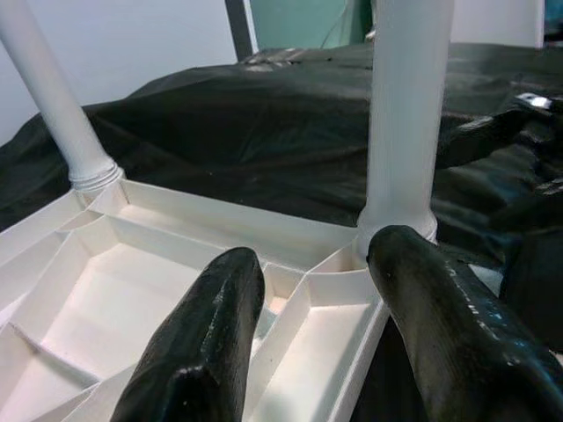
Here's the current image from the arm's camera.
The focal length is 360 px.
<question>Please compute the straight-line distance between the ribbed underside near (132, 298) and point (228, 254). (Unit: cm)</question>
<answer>20.9 centimetres</answer>
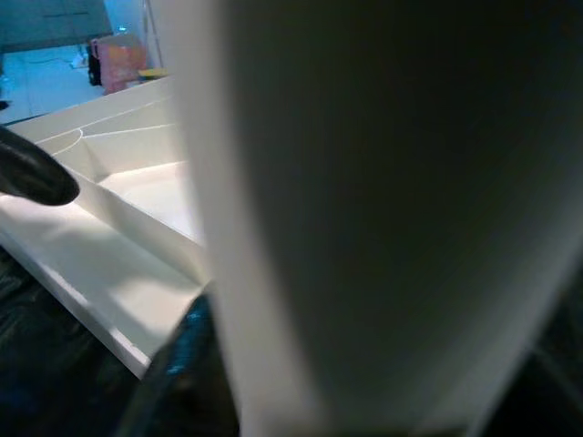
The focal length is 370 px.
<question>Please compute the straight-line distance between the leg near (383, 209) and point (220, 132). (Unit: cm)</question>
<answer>3.7 centimetres</answer>
